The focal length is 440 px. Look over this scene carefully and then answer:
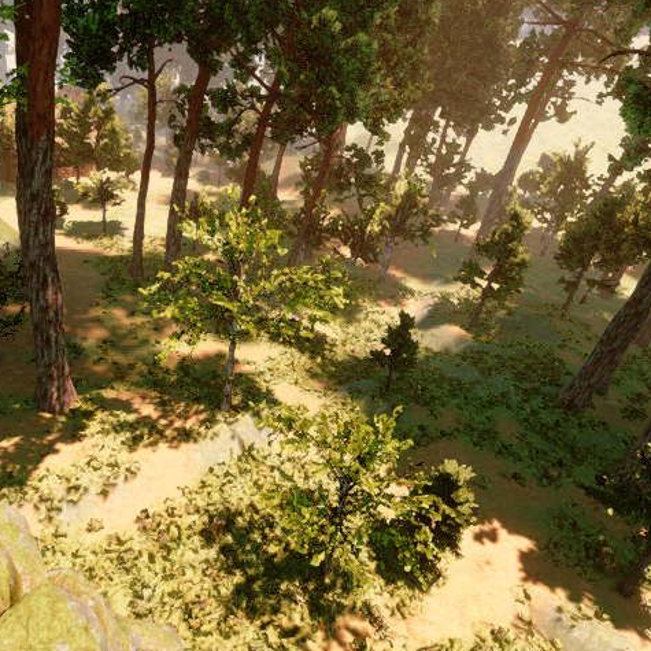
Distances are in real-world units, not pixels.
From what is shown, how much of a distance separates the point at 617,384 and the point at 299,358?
16241mm

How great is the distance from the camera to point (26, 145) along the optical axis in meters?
18.4

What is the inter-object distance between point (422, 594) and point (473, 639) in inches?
56.1

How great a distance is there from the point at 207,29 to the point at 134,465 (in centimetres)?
1943

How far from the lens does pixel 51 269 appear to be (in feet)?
42.9

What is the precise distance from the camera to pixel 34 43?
34.8 ft

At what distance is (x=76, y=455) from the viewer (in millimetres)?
13182

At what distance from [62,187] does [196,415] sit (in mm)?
41539

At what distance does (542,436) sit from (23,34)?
87.4ft

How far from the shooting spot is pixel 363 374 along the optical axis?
22.5 meters

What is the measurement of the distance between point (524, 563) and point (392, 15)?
26528 millimetres

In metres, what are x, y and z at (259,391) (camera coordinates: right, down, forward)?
(-2.67, 2.58, 17.31)

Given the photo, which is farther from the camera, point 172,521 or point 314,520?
point 172,521

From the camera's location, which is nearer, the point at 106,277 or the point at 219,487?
the point at 219,487

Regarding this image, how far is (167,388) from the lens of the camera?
1725 cm

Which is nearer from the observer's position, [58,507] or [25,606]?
[25,606]

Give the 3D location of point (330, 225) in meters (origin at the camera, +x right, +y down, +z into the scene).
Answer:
(0.28, -7.39, 32.07)

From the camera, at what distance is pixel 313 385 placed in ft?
66.0

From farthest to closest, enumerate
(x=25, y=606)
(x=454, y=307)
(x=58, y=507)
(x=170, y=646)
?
(x=454, y=307)
(x=58, y=507)
(x=170, y=646)
(x=25, y=606)

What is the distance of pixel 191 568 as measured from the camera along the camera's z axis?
11.4m

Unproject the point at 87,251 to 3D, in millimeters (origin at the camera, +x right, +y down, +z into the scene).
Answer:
(-17290, -5378, 30066)

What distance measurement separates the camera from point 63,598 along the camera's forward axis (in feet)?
16.1

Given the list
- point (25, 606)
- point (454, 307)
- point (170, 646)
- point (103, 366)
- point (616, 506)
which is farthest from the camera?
point (454, 307)
